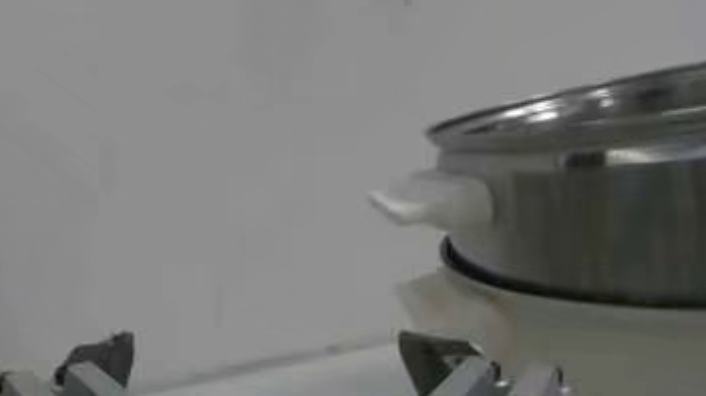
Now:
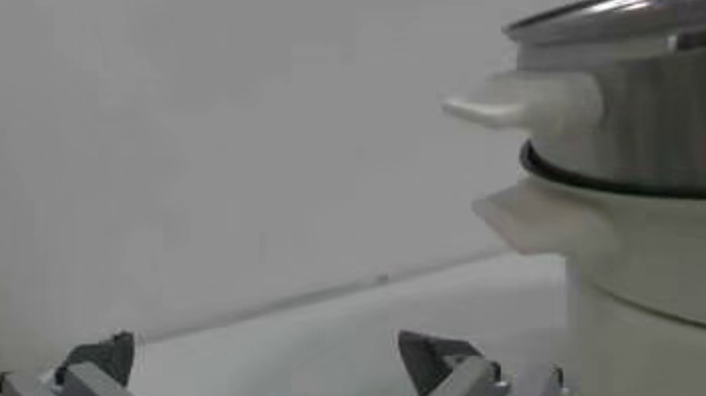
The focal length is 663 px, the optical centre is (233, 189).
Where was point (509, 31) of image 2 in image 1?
[430, 133]
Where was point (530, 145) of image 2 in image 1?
[448, 240]
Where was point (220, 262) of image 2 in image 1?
[178, 322]
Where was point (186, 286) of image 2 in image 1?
[144, 344]
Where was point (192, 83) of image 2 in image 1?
[160, 150]
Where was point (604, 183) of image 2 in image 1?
[503, 279]
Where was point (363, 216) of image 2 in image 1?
[317, 284]
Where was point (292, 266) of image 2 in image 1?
[248, 329]
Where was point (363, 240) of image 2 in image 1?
[316, 307]
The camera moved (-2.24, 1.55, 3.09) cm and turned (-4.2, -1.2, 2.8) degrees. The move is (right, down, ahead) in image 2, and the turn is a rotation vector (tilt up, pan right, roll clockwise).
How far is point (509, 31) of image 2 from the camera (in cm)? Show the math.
Match in image 1: (430, 133)
Lens distortion: small
Without the rotation = (430, 133) rotated by (4.2, 1.2, -2.8) degrees = (443, 73)
Shift in x = 443 - 509 = -66 px
Pixels from centre = 443 - 233 = 210 px
Depth = (focal length · move right - pixels from centre · move ahead) / shift = (663 · (-2.24) - 210 · 3.09) / (-66) = (-1485.12 - 648.9) / (-66) = -2134.02 / (-66) = 32.3 cm
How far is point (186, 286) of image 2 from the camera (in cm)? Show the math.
Match in image 1: (144, 344)
Lens distortion: small
Without the rotation = (144, 344) rotated by (4.2, 1.2, -2.8) degrees = (166, 297)
Shift in x = 166 - 186 = -20 px
Pixels from centre = 166 - 233 = -67 px
Depth = (focal length · move right - pixels from centre · move ahead) / shift = (663 · (-2.24) - (-67) · 3.09) / (-20) = (-1485.12 - (-207.03)) / (-20) = -1278.09 / (-20) = 63.9 cm
